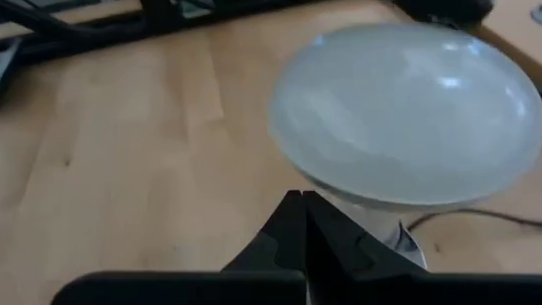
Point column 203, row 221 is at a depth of 284mm.
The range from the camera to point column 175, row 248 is 269mm.
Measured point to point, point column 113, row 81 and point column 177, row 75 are 88mm apart.
